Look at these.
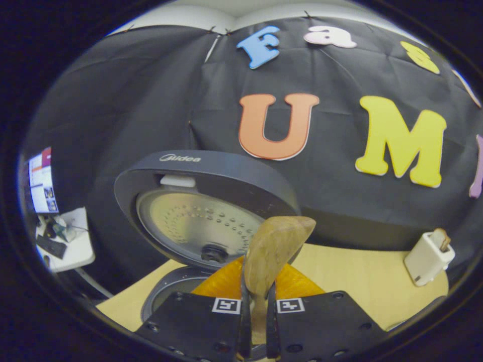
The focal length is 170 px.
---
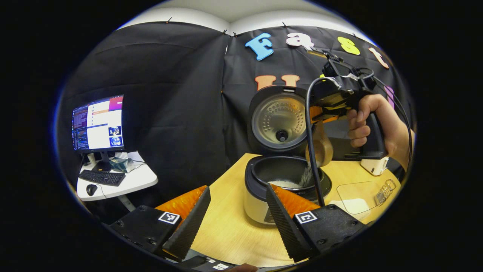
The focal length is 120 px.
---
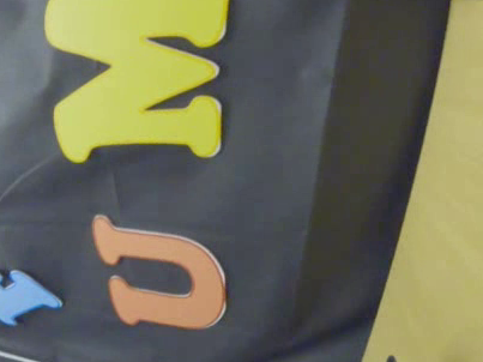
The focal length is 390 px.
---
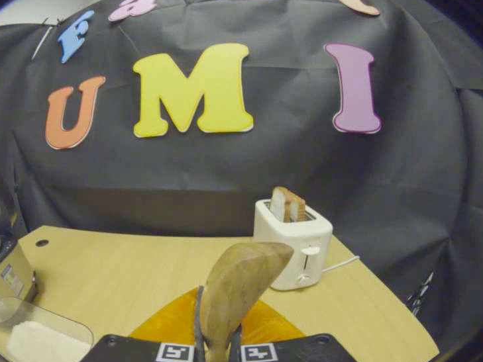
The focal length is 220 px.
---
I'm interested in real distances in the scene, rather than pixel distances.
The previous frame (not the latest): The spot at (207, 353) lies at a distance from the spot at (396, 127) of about 69.9 cm.
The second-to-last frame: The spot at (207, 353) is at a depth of 85.4 cm.
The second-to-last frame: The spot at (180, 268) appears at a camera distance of 77.9 cm.
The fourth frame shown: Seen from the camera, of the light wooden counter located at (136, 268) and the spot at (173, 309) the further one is the light wooden counter located at (136, 268).
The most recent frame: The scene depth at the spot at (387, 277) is 60.4 cm.
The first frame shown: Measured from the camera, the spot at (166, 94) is 58.2 cm away.
